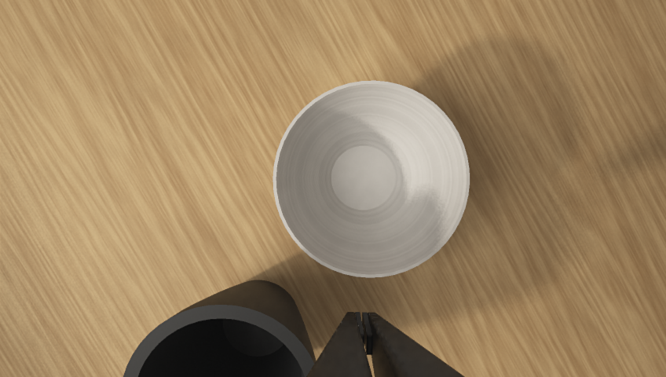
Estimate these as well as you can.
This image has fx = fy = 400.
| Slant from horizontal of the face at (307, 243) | 61 deg |
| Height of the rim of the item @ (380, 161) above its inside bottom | 38 mm |
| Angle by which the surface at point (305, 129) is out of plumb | 31 deg |
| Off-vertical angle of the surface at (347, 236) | 33 deg |
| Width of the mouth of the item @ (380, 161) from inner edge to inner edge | 81 mm |
